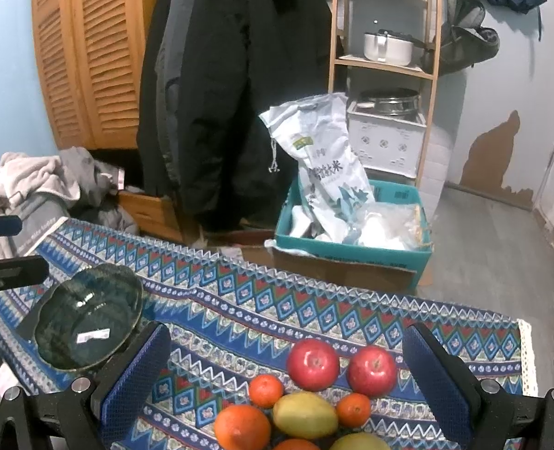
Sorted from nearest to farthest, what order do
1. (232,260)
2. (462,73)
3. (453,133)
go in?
(232,260) → (462,73) → (453,133)

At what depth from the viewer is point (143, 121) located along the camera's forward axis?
72.8 cm

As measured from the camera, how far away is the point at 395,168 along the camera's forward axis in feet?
2.501

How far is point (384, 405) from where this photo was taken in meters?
0.314

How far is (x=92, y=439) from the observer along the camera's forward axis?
0.142ft

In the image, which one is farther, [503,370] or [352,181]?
[352,181]

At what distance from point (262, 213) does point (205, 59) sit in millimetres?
573

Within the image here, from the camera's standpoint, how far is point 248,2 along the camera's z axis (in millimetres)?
540

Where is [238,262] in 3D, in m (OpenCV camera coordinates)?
(-0.069, 0.067, 0.506)

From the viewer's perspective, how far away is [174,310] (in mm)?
438

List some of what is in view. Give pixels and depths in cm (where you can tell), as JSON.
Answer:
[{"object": "dark glass bowl", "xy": [88, 317]}, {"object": "patterned blue tablecloth", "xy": [254, 299], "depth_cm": 45.6}, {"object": "hanging black coat", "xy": [226, 86], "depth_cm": 60.1}, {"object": "teal crate", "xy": [355, 247], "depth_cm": 57.9}]

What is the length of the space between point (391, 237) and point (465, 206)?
1.094 meters

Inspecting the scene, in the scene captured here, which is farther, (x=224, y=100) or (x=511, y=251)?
(x=511, y=251)

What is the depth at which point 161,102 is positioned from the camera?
0.659m

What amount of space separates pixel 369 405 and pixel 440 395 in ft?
0.930

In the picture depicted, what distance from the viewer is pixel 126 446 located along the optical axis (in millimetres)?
240

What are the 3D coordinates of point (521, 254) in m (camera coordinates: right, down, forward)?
(1.200, 0.119, 1.009)

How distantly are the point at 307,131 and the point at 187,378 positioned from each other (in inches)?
21.45
